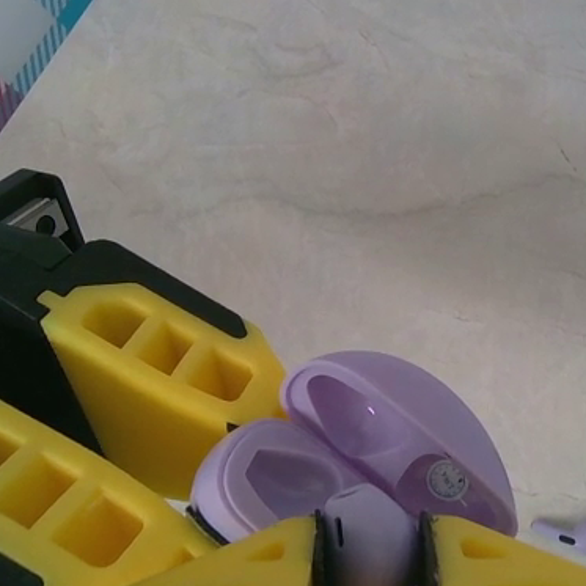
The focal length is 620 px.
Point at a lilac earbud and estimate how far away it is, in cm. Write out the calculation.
Pixel: (373, 541)
Edge pixels: (329, 550), (417, 540)
Apparent size = √((417 - 329)² + (550 - 540)²) = 89 px
True size ≈ 1.2 cm
Depth = focal length · true size / apparent size = 620 · 1.2 / 89 = 8.4 cm
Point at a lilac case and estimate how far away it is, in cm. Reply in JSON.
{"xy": [376, 420], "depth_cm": 10.3}
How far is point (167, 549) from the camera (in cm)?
9.7
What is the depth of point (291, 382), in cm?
10.4
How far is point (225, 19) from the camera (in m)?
0.53
